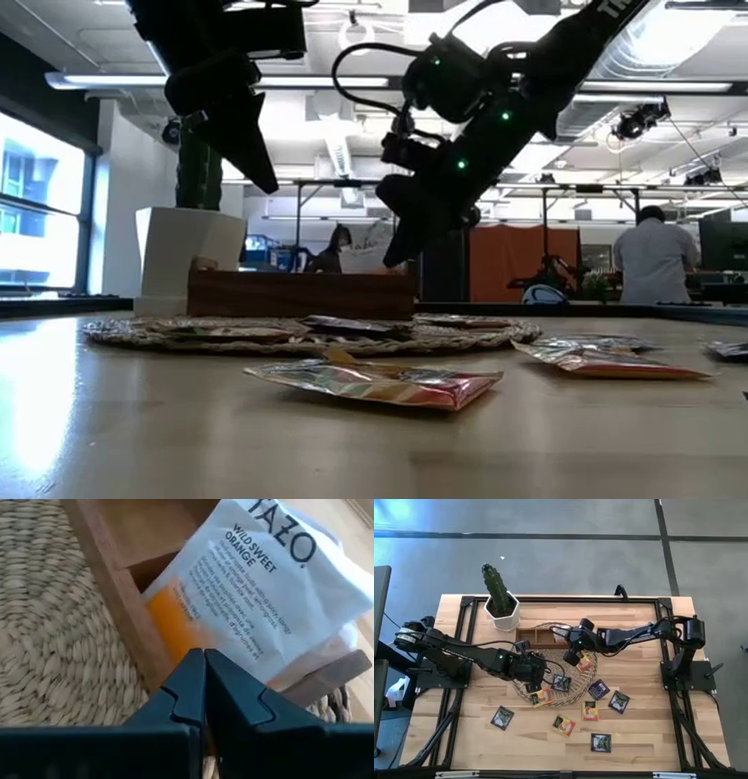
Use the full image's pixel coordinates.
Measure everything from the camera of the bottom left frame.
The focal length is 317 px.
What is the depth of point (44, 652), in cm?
15.7
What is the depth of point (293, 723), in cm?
6.1
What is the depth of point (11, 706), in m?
0.14
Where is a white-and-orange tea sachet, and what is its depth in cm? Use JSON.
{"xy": [255, 586], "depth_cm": 10.8}
